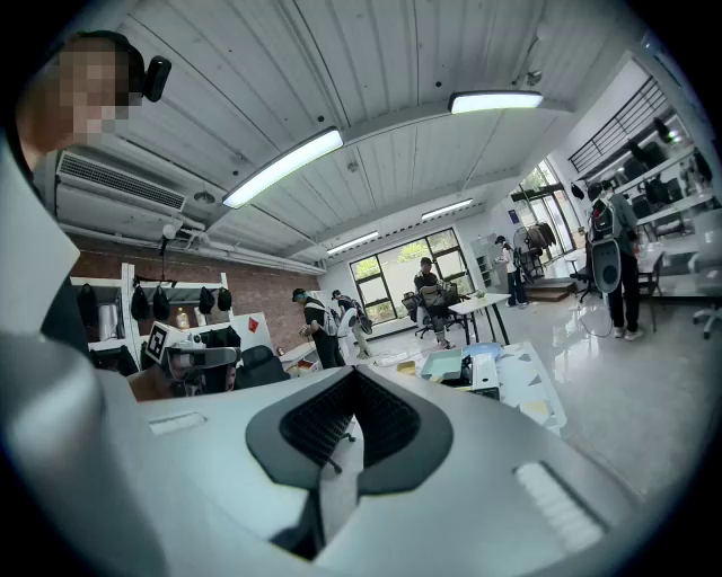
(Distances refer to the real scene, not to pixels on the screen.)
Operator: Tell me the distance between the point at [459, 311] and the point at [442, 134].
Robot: Just about 225.5cm.
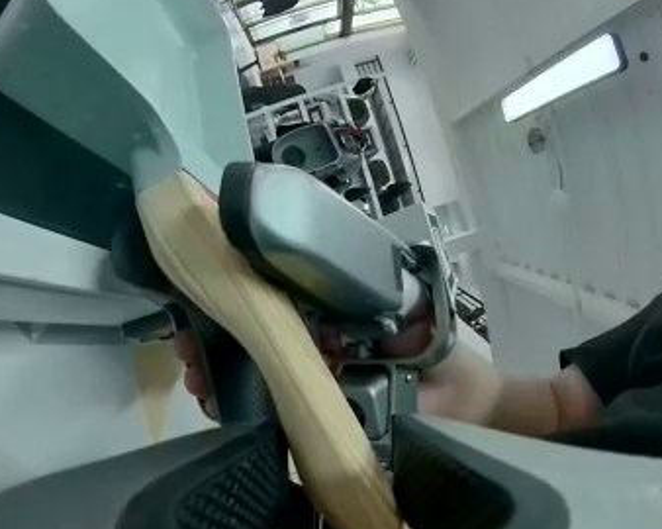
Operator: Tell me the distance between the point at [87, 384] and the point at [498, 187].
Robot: Just about 369.1cm.
